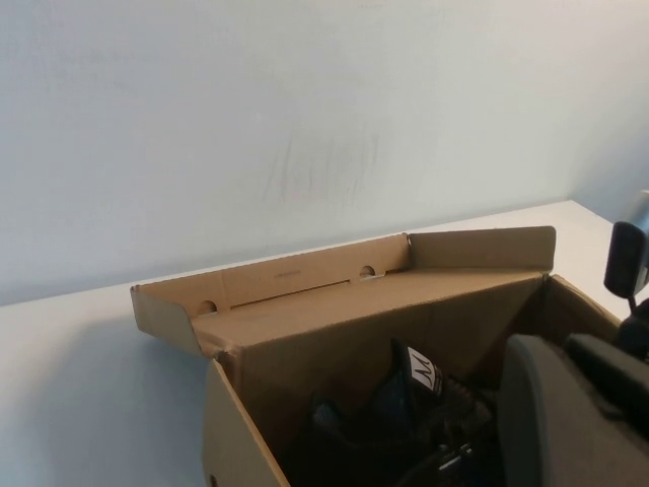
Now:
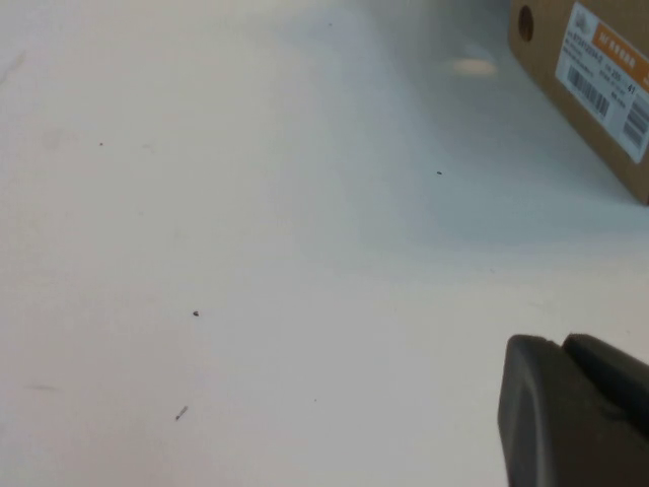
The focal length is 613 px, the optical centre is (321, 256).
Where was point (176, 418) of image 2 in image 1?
out of view
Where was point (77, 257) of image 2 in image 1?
out of view
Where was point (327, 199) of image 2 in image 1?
out of view
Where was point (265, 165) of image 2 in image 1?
out of view
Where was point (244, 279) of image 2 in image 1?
out of view
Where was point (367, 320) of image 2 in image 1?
out of view
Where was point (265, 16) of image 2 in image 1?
out of view
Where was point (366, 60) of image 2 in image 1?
out of view
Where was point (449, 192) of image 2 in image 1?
out of view
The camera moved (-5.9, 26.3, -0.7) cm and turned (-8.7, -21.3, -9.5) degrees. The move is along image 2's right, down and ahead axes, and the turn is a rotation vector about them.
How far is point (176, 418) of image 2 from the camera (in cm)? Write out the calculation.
Match in image 1: out of view, so can't triangulate
Depth by eye: about 23.9 cm
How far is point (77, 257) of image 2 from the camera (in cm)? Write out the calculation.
Match in image 1: out of view, so can't triangulate
Depth by eye: about 30.3 cm
